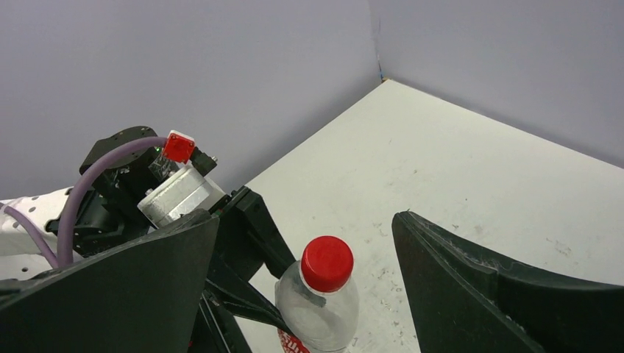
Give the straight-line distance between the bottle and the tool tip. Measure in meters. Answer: 0.110 m
